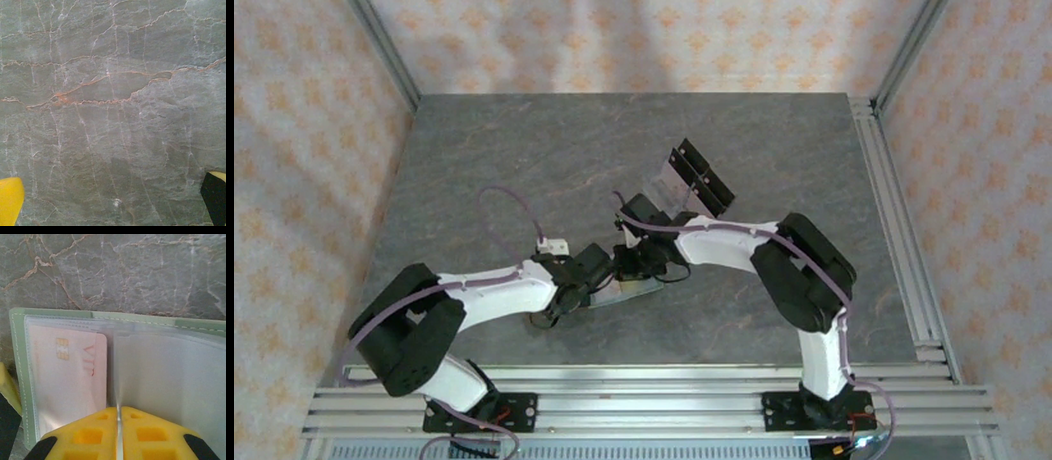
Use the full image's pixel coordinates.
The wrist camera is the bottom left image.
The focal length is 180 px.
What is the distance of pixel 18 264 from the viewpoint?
11.9cm

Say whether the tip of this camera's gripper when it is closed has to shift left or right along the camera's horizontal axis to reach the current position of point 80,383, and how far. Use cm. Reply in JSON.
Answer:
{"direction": "left", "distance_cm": 2.2}

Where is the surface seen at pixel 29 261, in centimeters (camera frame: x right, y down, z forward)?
(-5.2, -5.3, 11.4)

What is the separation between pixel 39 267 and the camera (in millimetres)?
111

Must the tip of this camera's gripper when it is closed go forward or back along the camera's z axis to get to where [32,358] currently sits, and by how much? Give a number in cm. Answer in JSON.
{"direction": "forward", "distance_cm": 3.4}

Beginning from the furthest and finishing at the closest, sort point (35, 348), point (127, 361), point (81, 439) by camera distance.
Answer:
point (35, 348)
point (127, 361)
point (81, 439)

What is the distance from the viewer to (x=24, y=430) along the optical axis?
0.147 meters

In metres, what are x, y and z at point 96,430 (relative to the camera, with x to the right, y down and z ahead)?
(-0.006, 0.032, 0.071)

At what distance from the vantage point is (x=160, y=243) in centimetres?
7.6

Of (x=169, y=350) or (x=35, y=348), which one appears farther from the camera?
(x=35, y=348)

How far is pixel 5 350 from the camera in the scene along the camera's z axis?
0.470 ft

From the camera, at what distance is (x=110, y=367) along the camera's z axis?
9.9cm

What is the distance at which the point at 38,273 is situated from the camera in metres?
0.112

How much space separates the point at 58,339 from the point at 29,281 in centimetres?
4.2

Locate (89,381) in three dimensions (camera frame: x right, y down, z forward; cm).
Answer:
(-1.4, 2.0, 10.6)

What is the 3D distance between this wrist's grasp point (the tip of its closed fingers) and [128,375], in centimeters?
2.1

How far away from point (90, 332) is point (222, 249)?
69mm

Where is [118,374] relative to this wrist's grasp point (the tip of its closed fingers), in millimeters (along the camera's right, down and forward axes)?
(0, -20, 3)

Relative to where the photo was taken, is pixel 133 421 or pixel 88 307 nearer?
pixel 133 421

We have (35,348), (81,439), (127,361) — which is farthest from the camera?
(35,348)

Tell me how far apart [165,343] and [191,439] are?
0.039 m

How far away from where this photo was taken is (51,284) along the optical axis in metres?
0.109

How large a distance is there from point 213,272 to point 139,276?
0.099ft

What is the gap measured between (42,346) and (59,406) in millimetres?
42

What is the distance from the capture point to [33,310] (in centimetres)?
11.9

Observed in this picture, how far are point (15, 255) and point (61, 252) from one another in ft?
0.129
